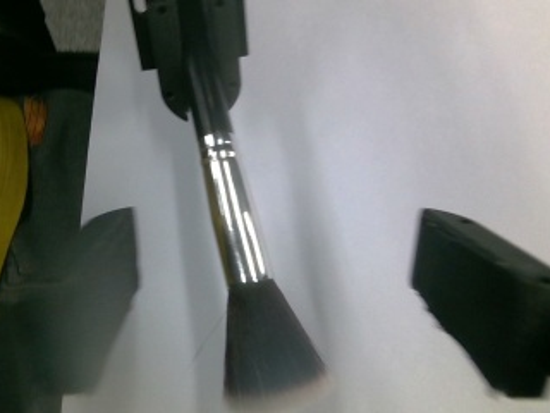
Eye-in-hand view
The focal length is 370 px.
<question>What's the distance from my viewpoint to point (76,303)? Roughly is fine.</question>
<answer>The distance between the lens and point (76,303) is 0.06 m.</answer>
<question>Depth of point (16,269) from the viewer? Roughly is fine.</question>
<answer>Along the camera's viewing axis, point (16,269) is 0.22 m out.</answer>
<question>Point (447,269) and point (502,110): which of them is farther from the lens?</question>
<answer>Seen from the camera, of point (447,269) and point (502,110) the further one is point (502,110).</answer>
